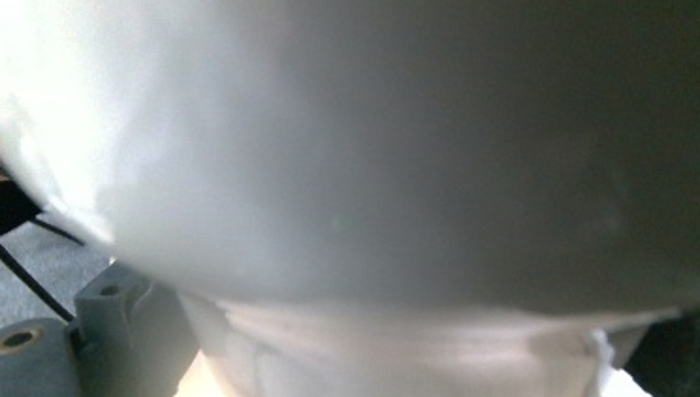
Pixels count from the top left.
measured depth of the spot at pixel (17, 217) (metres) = 1.35
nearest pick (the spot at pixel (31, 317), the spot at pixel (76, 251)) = spot at pixel (31, 317)
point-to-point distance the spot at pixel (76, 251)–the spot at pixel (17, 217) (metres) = 0.21
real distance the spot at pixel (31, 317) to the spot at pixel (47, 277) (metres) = 0.16
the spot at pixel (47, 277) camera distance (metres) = 1.37
